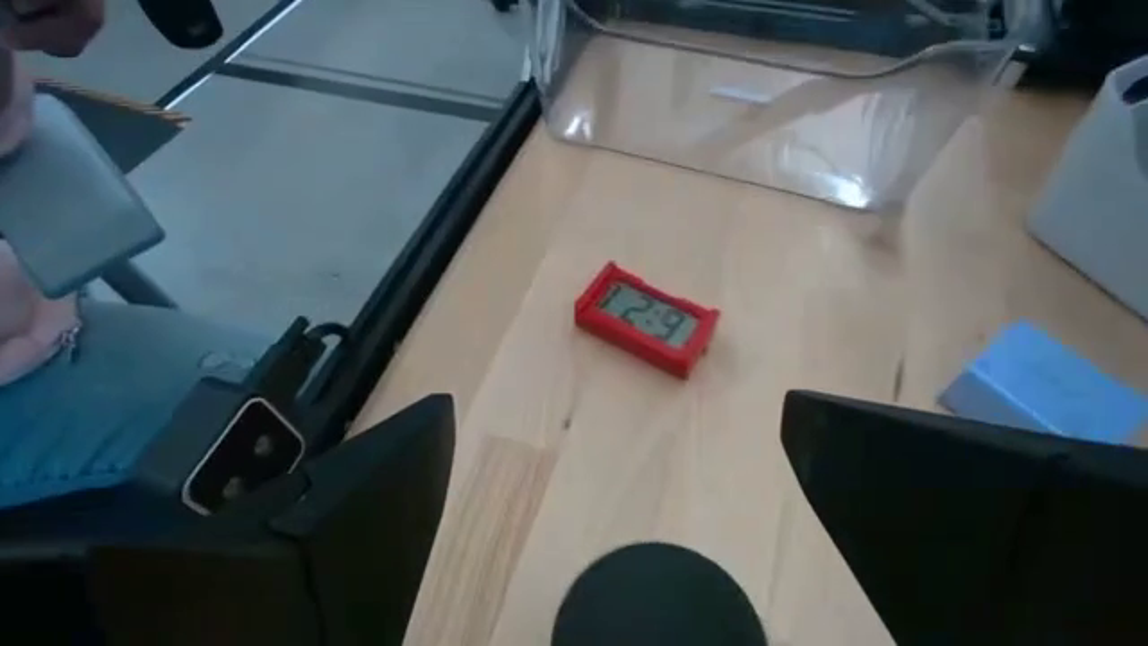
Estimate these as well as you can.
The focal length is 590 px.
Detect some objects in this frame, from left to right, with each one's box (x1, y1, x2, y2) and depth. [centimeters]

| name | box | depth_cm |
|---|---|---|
| clear plastic bin | [531, 0, 1019, 210] | 39.2 |
| red digital timer | [576, 262, 719, 379] | 28.8 |
| blue block | [940, 321, 1148, 443] | 23.7 |
| gray plastic container | [1028, 57, 1148, 318] | 28.1 |

